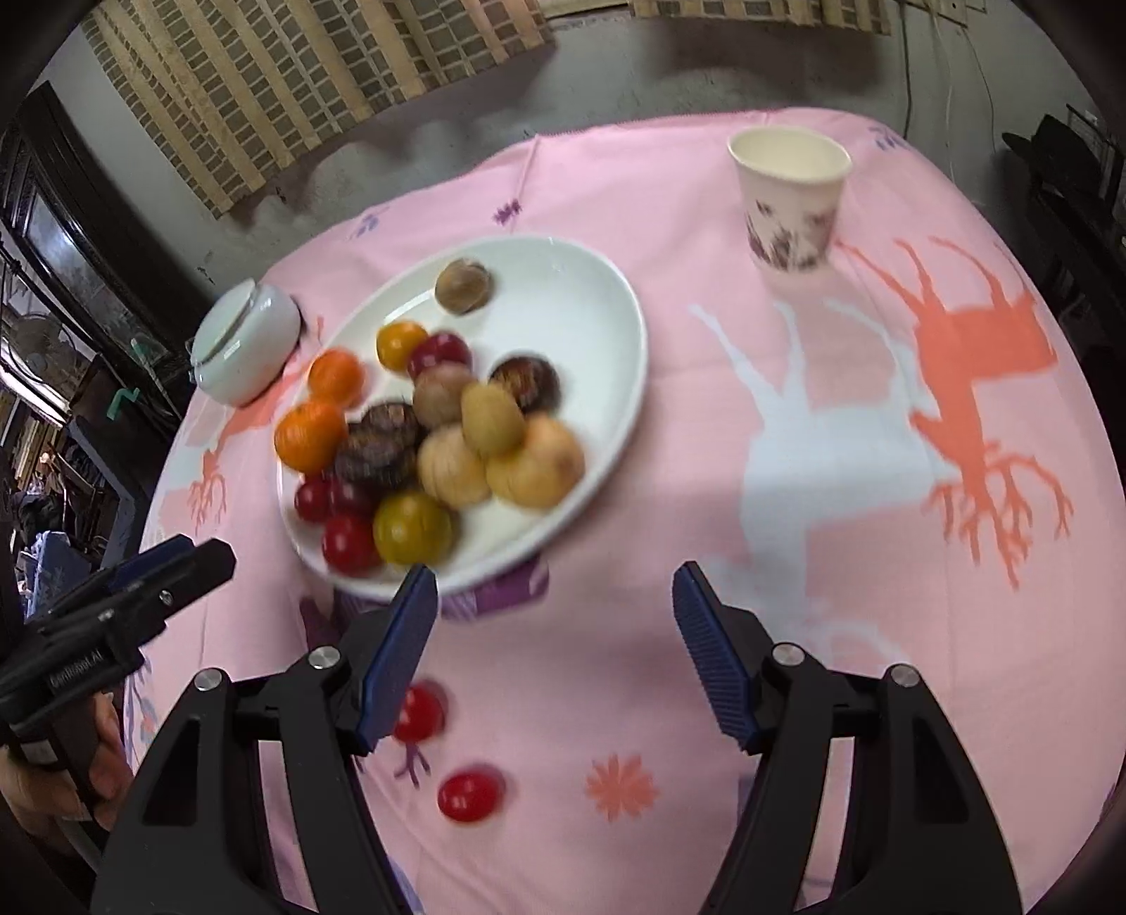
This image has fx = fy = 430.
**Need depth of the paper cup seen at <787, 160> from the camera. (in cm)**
19 centimetres from the camera.

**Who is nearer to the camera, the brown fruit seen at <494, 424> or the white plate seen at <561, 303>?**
The brown fruit is closer to the camera.

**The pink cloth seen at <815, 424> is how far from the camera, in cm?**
19 centimetres from the camera.

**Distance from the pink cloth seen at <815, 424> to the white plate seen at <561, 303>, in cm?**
Straight line: 17 centimetres.

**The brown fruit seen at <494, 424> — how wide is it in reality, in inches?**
Approximately 1 inch.

